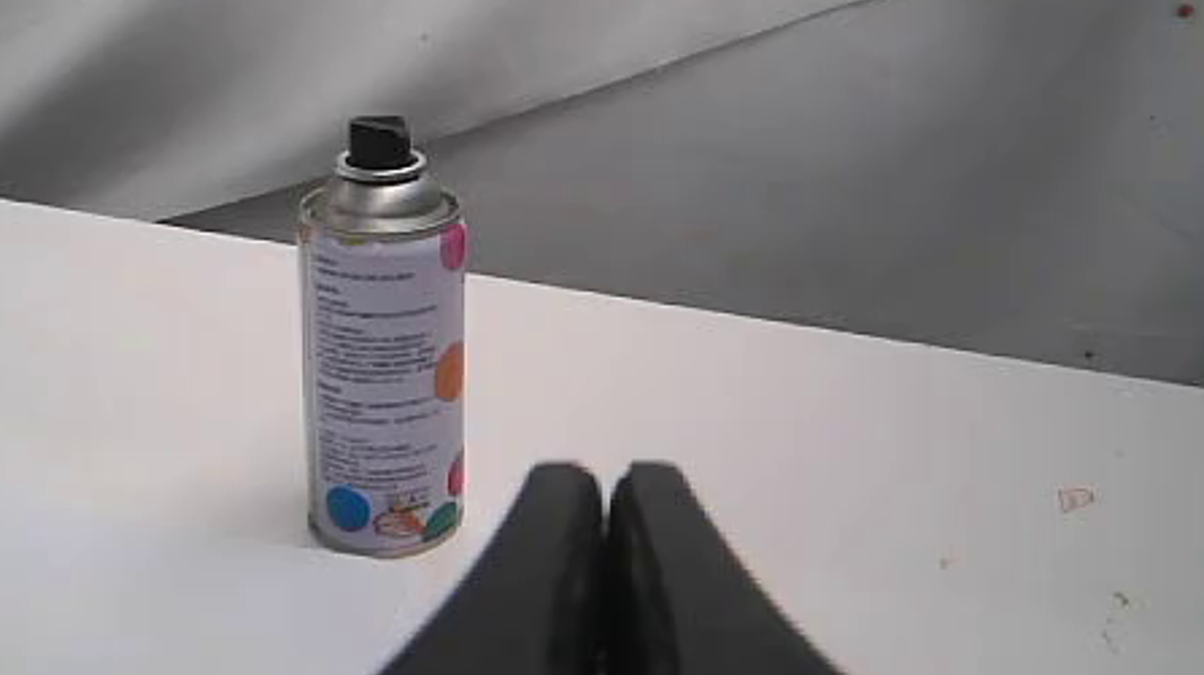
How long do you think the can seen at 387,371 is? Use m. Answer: 0.164 m
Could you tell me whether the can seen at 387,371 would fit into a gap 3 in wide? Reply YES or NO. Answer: YES
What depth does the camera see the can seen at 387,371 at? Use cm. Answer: 47.2 cm
